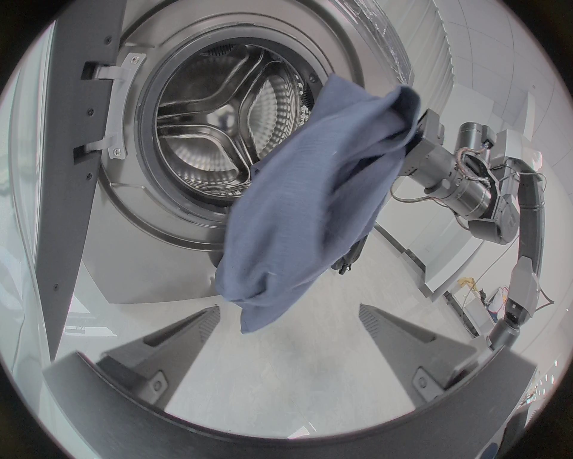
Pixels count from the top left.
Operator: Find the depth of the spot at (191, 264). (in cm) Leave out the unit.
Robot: 30.0
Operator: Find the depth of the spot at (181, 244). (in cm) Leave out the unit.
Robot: 25.4
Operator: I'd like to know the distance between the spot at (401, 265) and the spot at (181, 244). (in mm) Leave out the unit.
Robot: 2085
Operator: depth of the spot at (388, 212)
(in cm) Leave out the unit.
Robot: 213.7
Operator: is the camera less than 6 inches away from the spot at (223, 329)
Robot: no
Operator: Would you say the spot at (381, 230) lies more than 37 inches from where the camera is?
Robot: yes
